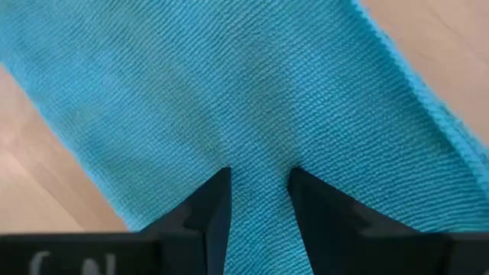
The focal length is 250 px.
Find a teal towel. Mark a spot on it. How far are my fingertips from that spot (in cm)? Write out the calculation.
Where the fingertips would meet: at (268, 180), depth ≈ 10.9 cm
Teal towel: at (290, 99), depth ≈ 10.7 cm
Forward = object depth - fingertip depth = 10.7 - 10.9 = -0.2 cm
Right of the fingertips ≈ 1.0 cm
Down from the fingertips ≈ -3.5 cm
Total distance = √(forward² + right² + down²) = √((-0.2)² + 1.0² + (-3.5)²) = 3.6 cm
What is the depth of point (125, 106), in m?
0.12
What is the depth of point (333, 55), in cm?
10.2
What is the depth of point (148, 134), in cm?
12.2
